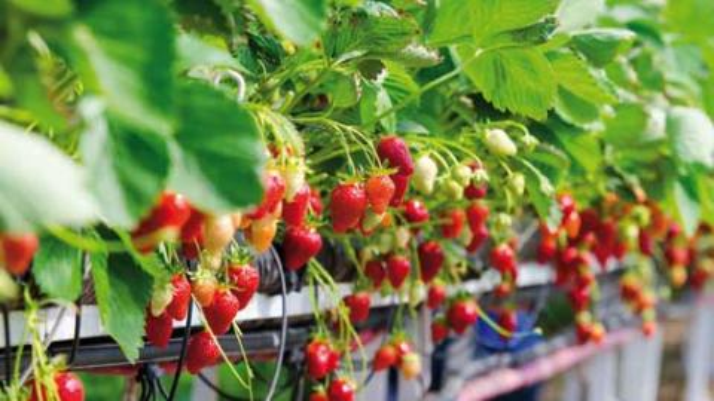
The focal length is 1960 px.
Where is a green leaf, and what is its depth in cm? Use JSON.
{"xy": [216, 150], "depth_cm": 94.5}
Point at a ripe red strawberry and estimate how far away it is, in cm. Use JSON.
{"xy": [162, 222], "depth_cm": 98.9}
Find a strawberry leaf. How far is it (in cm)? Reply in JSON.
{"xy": [122, 299], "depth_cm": 115.6}
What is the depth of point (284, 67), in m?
1.288
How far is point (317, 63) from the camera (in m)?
1.312
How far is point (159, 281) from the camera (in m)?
1.176
